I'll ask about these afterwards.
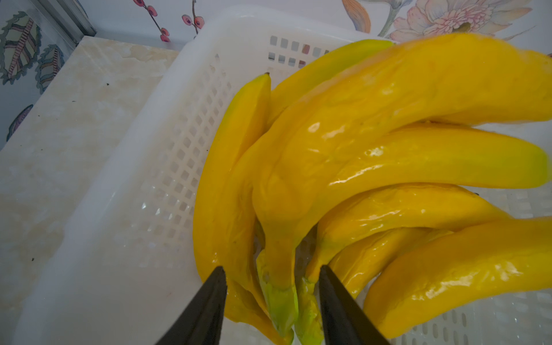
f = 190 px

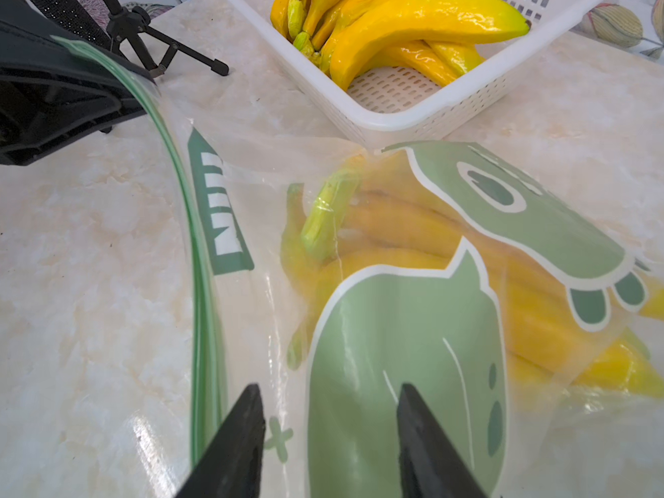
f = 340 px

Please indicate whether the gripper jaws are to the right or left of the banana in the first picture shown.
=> left
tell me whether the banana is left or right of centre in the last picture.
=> right
